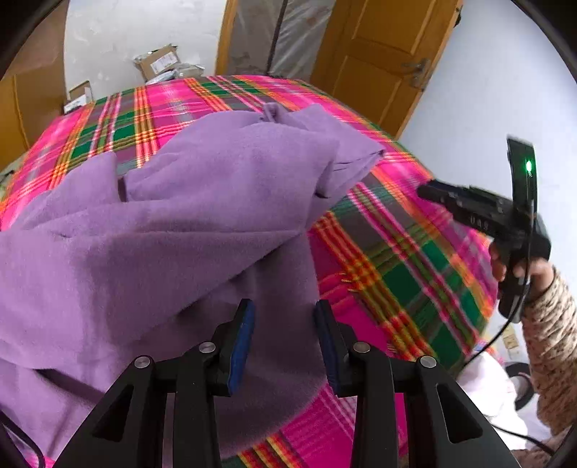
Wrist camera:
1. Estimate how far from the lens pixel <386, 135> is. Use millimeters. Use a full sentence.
The camera sees pixel <386, 135> at a depth of 402 mm.
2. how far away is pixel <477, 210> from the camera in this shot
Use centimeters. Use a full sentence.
The z-distance from the camera to pixel <477, 210> is 15.3 cm.
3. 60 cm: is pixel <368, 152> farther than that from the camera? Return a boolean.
false
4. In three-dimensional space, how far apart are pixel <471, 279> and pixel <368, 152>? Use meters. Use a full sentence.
Between pixel <471, 279> and pixel <368, 152>, the distance is 0.217 m.
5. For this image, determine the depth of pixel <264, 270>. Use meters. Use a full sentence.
Measured from the camera, pixel <264, 270> is 0.134 m away.
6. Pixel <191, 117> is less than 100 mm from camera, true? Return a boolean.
false
